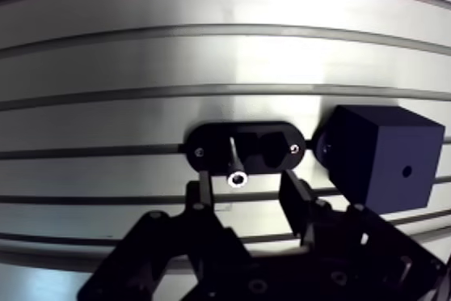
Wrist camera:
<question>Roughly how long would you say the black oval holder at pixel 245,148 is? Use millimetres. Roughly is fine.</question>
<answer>104 millimeters</answer>
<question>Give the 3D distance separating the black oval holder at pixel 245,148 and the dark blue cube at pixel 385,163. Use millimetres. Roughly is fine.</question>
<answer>116 millimeters</answer>
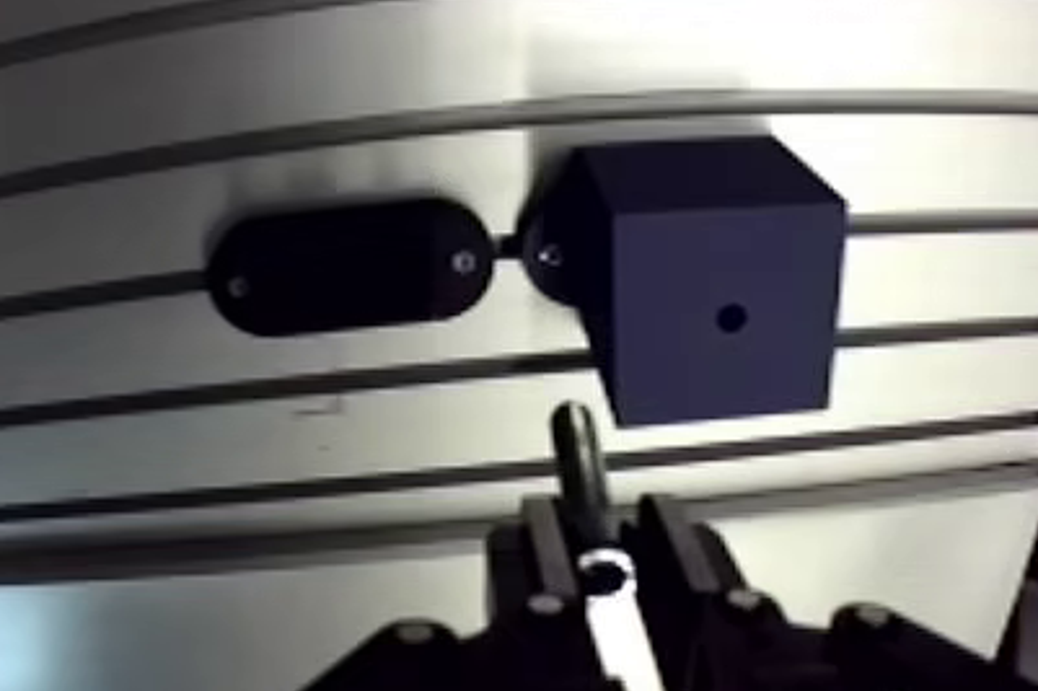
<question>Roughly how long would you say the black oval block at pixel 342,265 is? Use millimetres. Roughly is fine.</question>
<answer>106 millimeters</answer>
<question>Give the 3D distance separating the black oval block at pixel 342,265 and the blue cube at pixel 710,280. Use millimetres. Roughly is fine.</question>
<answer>128 millimeters</answer>
